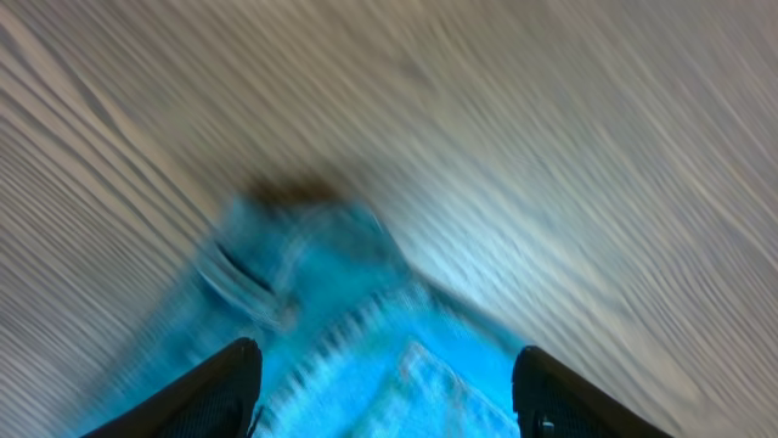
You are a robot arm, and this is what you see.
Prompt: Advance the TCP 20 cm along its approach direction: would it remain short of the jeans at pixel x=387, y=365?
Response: no

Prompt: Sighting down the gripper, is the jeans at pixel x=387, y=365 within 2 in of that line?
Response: no

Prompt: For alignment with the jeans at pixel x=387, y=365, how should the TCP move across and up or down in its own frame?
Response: left: 0.1 cm, down: 9.1 cm

